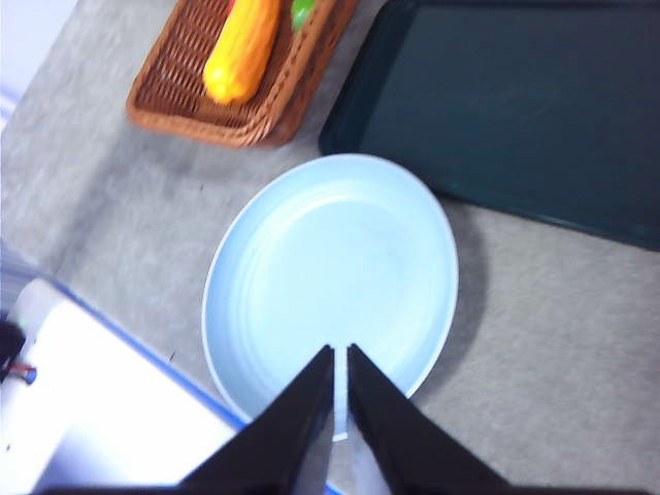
Input: Determine which is closer to the fingertips between the light-blue plate at (337, 258) and the basket at (168, 100).
Output: the light-blue plate
